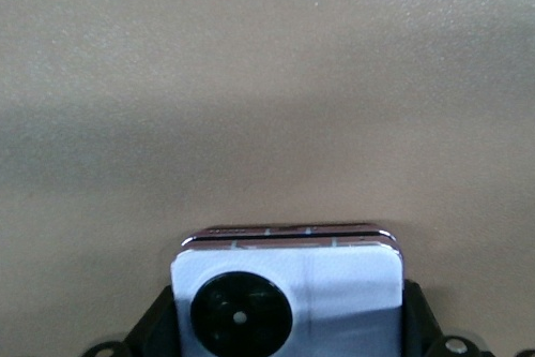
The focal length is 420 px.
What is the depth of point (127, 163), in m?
0.142
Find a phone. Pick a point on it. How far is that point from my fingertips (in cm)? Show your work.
Where the fingertips would meet: pixel (293, 295), depth ~ 16.4 cm
Phone: pixel (290, 308), depth ~ 13.1 cm
Forward = object depth - fingertip depth = 13.1 - 16.4 = -3.3 cm
Right of the fingertips ~ 0.1 cm
Down from the fingertips ~ -0.8 cm
Distance = sqrt(forward**2 + right**2 + down**2) = sqrt((-3.3)**2 + 0.1**2 + (-0.8)**2) = 3.4 cm
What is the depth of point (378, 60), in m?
0.135
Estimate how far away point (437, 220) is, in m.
0.146
